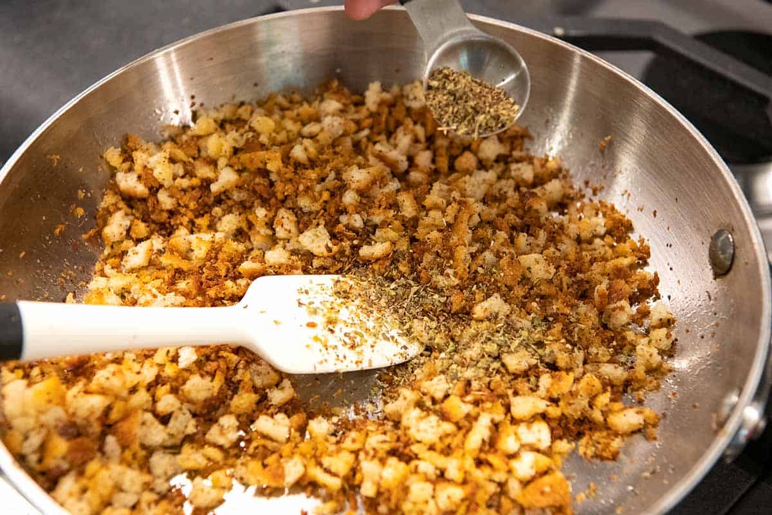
The pan handle rivet at [721, 252] from the spatula blade at [321, 327], distance?
A) 15.0 cm
B) 9.7 cm
C) 23.1 cm
D) 35.7 cm
A)

Estimate the true distance between the point at [482, 303] and the point at [437, 50].
A) 10.1 cm
B) 20.9 cm
A)

If you measured straight from the point at [423, 177] to the point at [538, 194] with a ruler, what would you get?
A) 3.4 cm
B) 4.9 cm
C) 7.1 cm
B)

Camera-wise, the point at [423, 177] or the pan handle rivet at [721, 252], which is closer?
A) the pan handle rivet at [721, 252]
B) the point at [423, 177]
A)

distance camera the spatula blade
A) 32.7 cm
B) 11.2 cm
C) 16.0 cm
D) 22.9 cm
A)

Let me know the depth of the point at [538, 194].
A) 37.4 cm
B) 17.3 cm
A)

